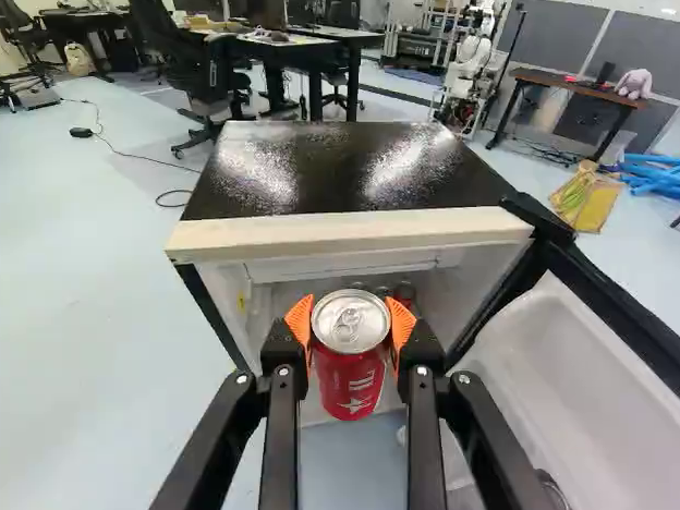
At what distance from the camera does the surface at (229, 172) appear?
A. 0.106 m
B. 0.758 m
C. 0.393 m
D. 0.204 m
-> C
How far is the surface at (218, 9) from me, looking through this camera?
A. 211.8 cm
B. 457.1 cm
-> A
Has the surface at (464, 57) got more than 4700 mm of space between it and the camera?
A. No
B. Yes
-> A
